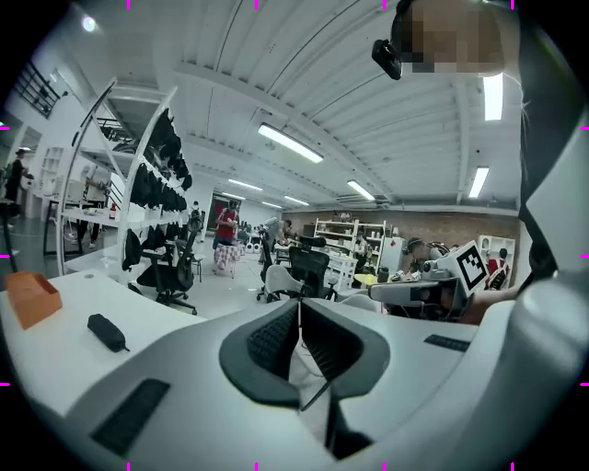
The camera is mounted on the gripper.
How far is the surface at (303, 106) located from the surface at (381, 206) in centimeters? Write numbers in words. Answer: Three hundred eighty-two centimetres.
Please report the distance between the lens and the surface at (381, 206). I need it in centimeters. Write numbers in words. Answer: Four hundred thirteen centimetres.
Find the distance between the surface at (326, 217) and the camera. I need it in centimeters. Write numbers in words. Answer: Four hundred seventy-six centimetres.
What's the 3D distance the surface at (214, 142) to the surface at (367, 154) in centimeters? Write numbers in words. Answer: Three hundred forty-seven centimetres.
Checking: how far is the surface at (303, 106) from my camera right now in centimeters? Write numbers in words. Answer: One hundred sixty centimetres.
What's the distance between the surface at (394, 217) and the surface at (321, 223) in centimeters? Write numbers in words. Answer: Two hundred forty-four centimetres.
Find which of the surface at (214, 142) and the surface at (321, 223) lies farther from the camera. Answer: The surface at (321, 223).
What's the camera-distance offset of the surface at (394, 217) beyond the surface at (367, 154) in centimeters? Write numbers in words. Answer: One hundred fifty-eight centimetres.
